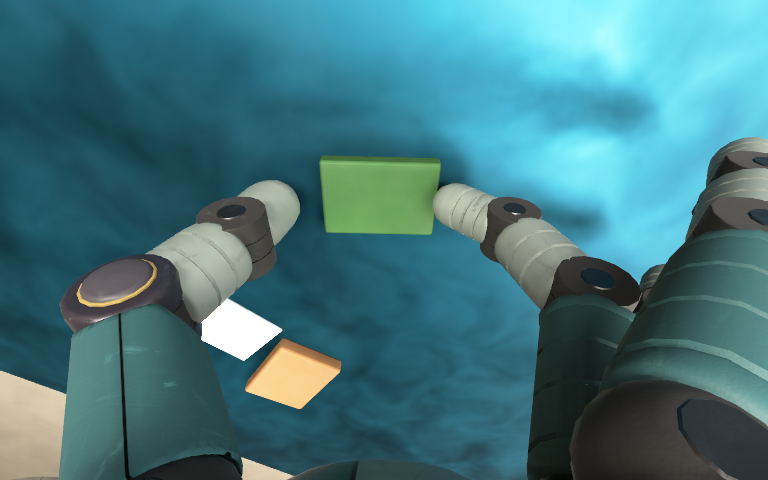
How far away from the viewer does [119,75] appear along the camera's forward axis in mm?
178

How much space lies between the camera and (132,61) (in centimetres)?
17.5

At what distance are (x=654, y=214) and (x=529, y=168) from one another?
9.6 cm

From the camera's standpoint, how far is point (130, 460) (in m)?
0.074

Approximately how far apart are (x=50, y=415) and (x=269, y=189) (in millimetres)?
2842

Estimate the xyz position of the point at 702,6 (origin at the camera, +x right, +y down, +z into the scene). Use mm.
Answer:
(148, -109, 161)

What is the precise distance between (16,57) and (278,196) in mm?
146

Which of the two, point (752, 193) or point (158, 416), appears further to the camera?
point (752, 193)

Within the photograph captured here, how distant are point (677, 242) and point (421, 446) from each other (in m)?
0.345

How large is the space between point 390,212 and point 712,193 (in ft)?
0.476

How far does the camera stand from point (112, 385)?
3.47 inches

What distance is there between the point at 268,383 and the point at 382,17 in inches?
11.91

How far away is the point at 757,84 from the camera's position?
0.594 ft

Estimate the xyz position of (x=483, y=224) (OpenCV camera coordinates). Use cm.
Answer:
(5.0, -0.8, 17.5)

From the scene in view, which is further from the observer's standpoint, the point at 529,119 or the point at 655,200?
the point at 655,200

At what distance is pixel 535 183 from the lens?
214 mm

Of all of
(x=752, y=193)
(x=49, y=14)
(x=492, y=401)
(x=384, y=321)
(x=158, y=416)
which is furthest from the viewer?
(x=492, y=401)

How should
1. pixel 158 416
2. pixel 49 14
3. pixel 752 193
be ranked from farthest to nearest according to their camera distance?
pixel 49 14, pixel 752 193, pixel 158 416

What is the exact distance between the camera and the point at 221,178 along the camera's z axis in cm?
21.2

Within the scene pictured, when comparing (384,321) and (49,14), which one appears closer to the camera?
(49,14)

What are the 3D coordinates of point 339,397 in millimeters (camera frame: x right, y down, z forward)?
(-46, 162, 356)

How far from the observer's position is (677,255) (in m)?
0.094

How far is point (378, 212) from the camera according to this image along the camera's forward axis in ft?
0.705
